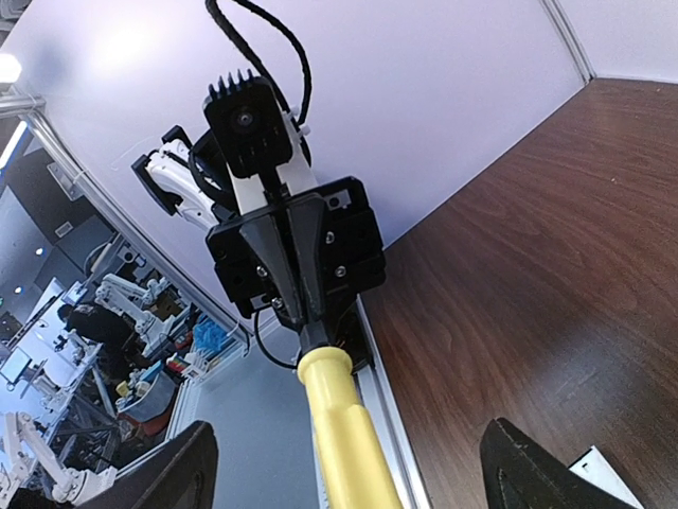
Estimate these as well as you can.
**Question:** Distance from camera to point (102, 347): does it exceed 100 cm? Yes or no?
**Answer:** yes

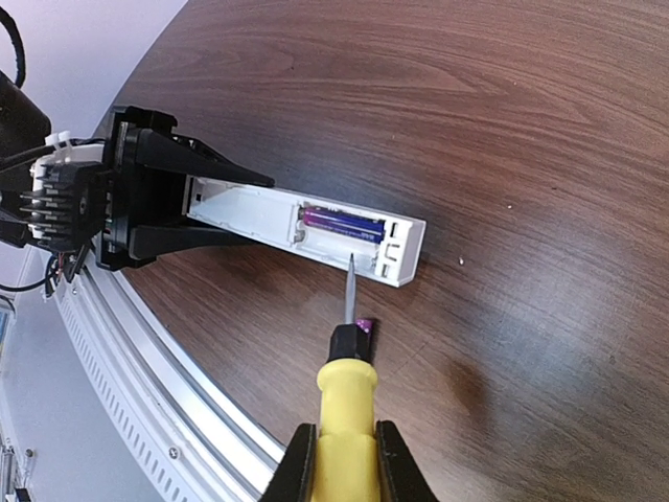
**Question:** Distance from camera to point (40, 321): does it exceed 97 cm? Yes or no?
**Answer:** no

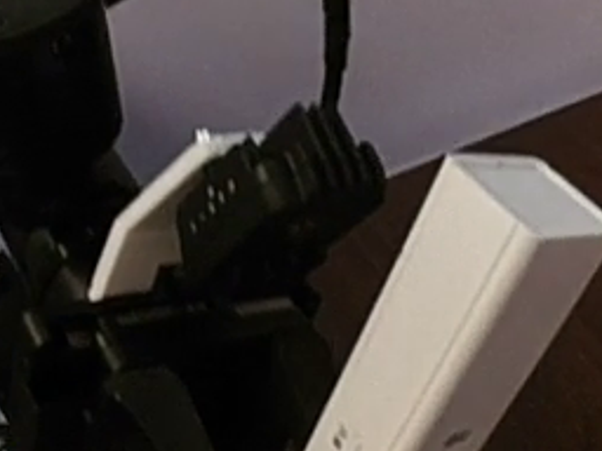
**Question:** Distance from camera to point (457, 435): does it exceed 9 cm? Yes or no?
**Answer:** yes

